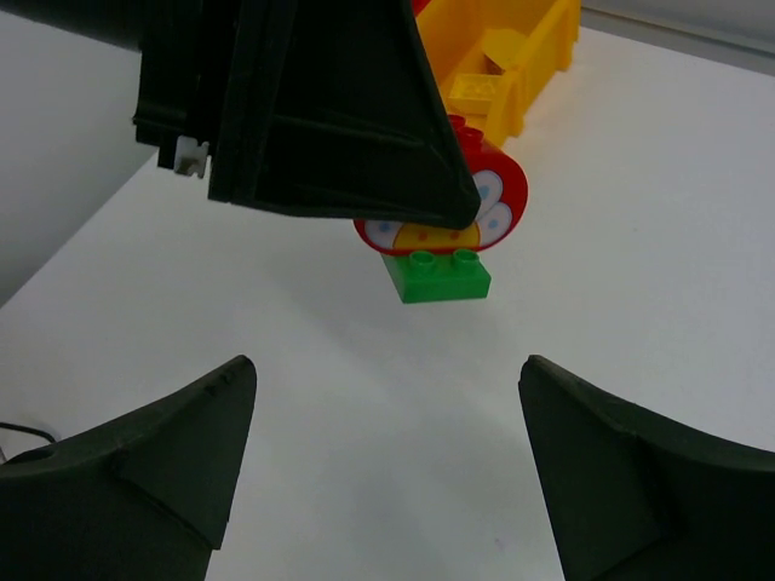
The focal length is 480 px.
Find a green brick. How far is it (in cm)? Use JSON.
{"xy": [426, 277], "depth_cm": 15.9}
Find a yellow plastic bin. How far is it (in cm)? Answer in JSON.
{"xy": [497, 51], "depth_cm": 48.6}
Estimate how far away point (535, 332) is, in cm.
36.0
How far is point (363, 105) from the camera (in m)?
0.125
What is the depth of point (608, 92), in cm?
43.5
